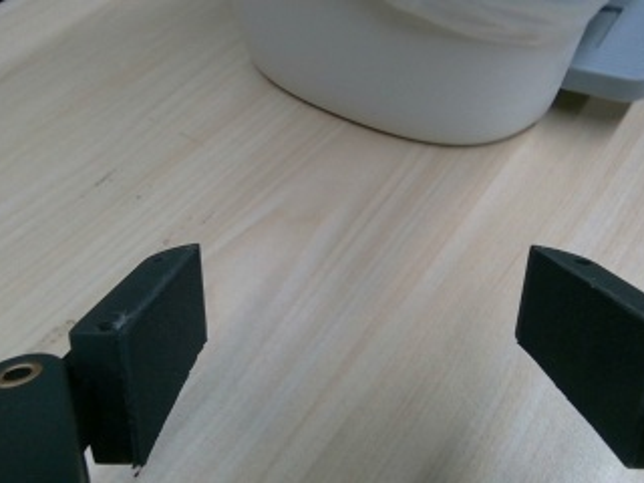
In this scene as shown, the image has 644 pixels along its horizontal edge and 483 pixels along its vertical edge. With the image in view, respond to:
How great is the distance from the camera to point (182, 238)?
0.190 m

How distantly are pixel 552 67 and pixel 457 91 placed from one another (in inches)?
1.44

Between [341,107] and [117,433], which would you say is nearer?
[117,433]

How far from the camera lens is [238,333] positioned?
0.161 meters

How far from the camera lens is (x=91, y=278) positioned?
0.600ft

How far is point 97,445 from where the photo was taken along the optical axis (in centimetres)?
6.9

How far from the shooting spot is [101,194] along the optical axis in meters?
0.212

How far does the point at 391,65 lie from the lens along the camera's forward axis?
17.6 cm

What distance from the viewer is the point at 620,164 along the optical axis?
185 millimetres

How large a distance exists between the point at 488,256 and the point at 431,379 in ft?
0.176

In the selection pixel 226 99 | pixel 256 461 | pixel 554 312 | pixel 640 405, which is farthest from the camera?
pixel 226 99

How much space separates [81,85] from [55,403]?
0.268 m

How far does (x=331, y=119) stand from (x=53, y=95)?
0.178 metres

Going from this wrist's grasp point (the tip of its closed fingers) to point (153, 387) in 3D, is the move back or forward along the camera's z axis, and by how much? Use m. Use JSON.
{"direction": "back", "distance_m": 0.038}

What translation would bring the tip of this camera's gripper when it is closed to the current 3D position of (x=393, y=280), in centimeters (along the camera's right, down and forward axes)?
(1.7, 0.7, 5.2)

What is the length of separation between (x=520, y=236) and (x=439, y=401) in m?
0.073

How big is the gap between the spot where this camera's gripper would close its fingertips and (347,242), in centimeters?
6.5

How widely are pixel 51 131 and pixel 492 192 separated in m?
0.237

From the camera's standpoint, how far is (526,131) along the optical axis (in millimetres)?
201

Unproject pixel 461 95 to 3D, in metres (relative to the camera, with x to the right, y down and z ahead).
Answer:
(0.056, -0.059, 0.175)

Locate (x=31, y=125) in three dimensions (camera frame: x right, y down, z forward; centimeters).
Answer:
(-16.8, -6.7, 25.2)

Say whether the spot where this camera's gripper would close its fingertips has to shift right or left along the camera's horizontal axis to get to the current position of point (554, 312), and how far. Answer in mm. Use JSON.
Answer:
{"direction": "right", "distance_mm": 37}

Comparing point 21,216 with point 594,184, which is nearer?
point 594,184

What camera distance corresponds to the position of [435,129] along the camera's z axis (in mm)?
193

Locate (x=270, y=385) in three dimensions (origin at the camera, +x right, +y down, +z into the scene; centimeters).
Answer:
(-1.7, 4.9, 14.8)

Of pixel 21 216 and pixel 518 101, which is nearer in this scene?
pixel 518 101

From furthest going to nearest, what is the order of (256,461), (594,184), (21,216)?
(21,216)
(594,184)
(256,461)
